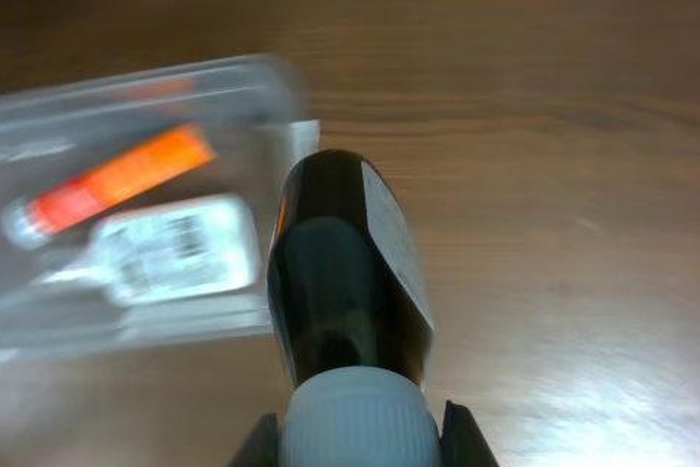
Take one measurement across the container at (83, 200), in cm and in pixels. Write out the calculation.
Physical size: about 19.3 cm
Edges: (70, 85), (101, 350)
Size in the image = sqrt((101 - 70)^2 + (350 - 85)^2) = 267 px
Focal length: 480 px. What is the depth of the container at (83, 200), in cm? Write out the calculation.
Depth = focal length * physical size / size in the image = 480 * 19.3 / 267 = 34.7 cm
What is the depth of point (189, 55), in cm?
32.1
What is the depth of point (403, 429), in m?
0.073
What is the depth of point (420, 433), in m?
0.074
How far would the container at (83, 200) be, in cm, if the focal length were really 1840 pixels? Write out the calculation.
Depth = focal length * physical size / size in the image = 1840 * 19.3 / 267 = 133.0 cm
